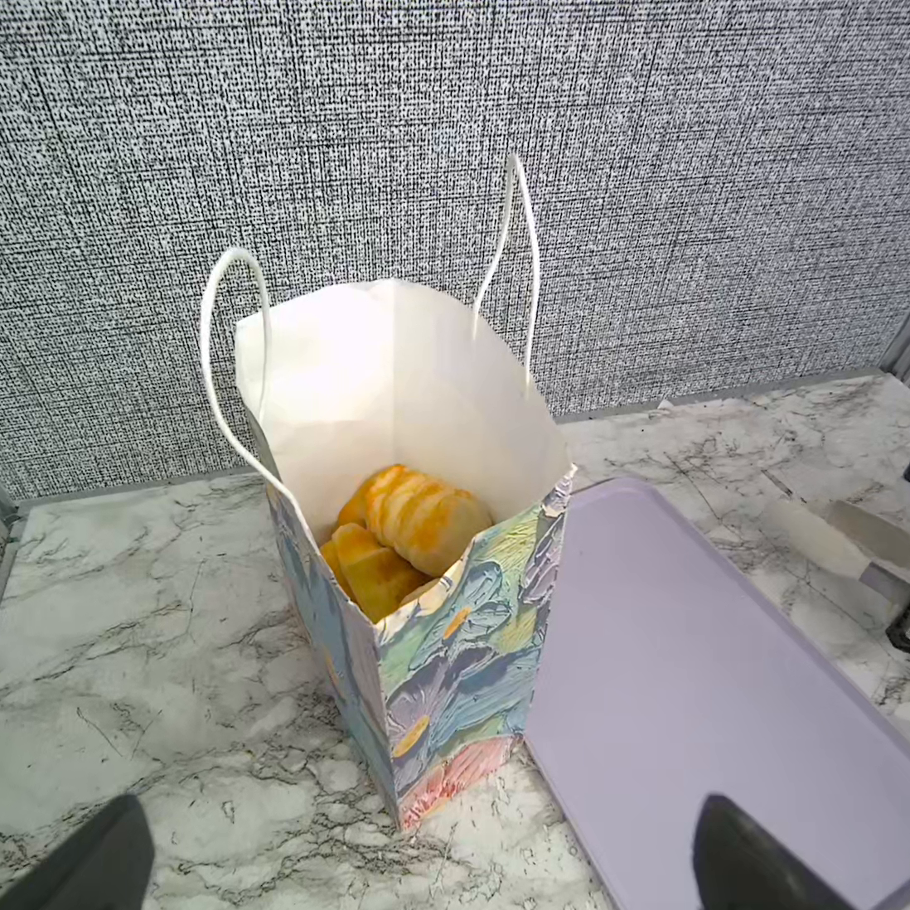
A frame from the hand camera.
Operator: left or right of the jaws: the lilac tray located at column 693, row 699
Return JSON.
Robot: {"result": "right"}
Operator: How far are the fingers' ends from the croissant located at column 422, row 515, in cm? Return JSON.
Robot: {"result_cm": 28.9}
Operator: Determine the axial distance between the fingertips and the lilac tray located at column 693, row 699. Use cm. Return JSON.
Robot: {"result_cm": 27.6}
